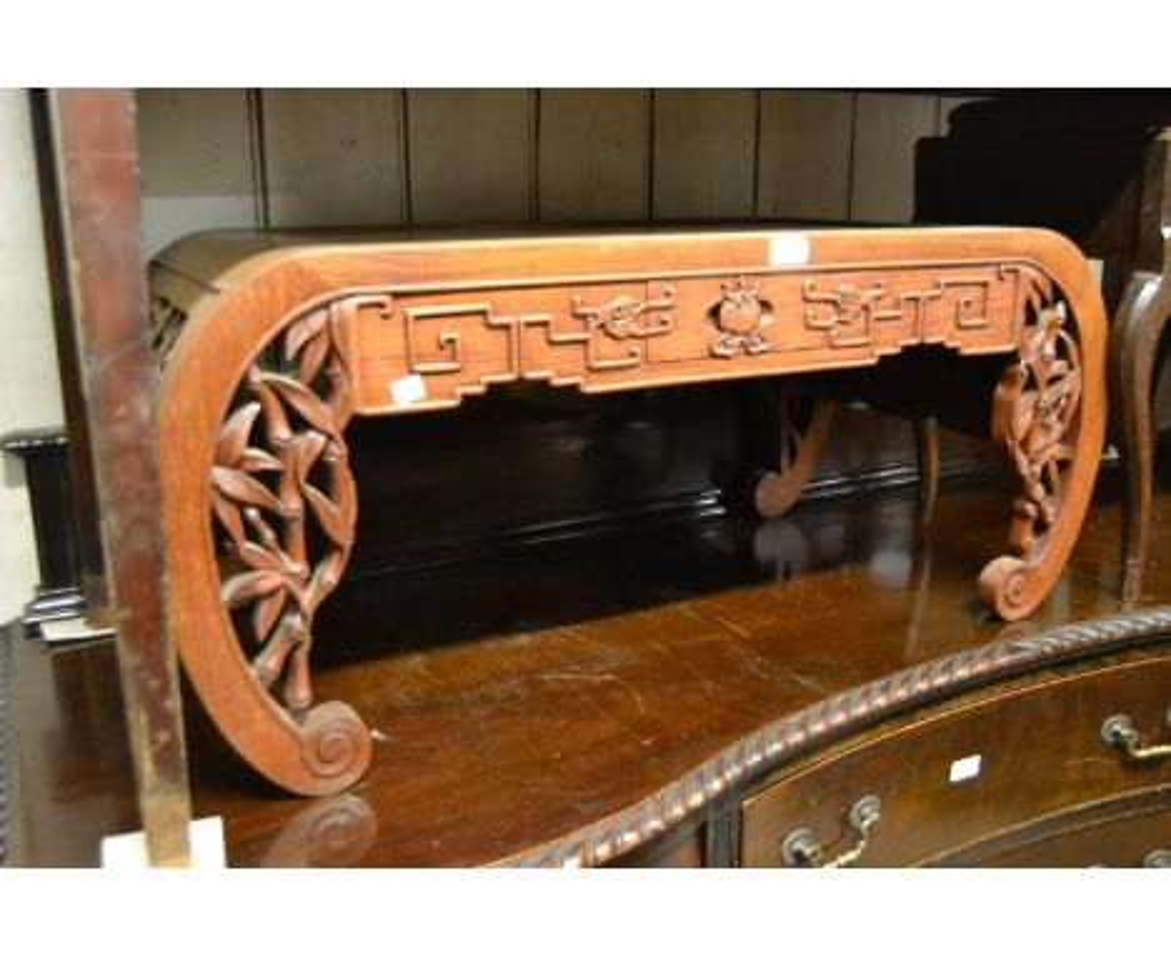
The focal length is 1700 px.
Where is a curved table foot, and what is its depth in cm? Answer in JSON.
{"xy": [263, 539], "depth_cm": 112.9}
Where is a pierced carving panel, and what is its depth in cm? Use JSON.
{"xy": [286, 501], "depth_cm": 112.2}
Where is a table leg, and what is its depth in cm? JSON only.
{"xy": [1047, 446], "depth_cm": 142.6}
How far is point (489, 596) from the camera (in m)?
1.550
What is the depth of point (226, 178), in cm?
146.7
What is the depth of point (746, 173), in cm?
171.8
